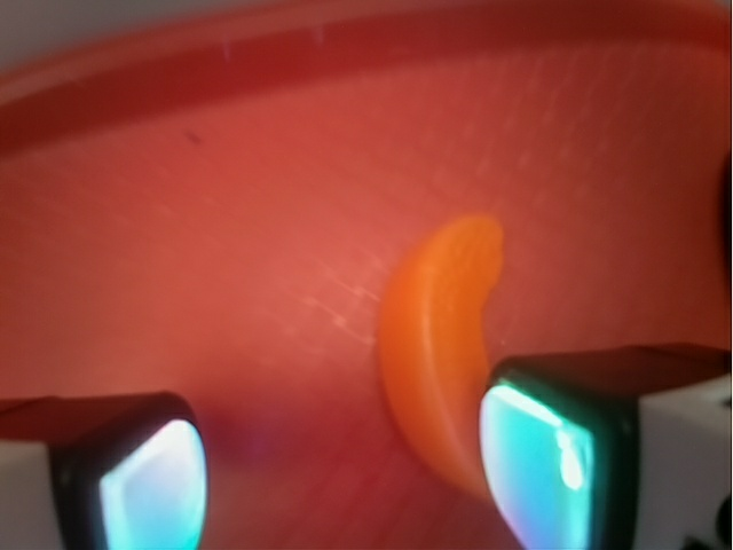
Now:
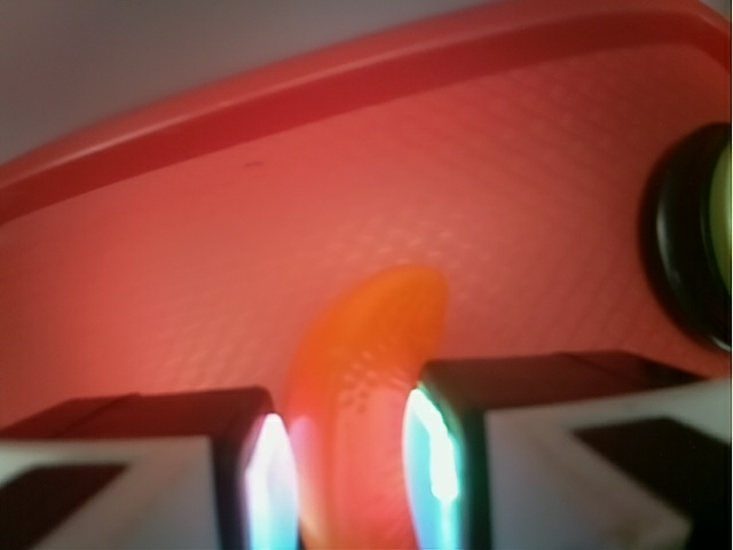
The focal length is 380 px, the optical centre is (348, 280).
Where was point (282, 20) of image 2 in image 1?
out of view
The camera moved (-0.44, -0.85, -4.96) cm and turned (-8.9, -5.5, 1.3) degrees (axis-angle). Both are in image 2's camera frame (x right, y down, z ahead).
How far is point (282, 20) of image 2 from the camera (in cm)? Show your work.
In image 1: out of view, so can't triangulate
Depth: about 14.2 cm
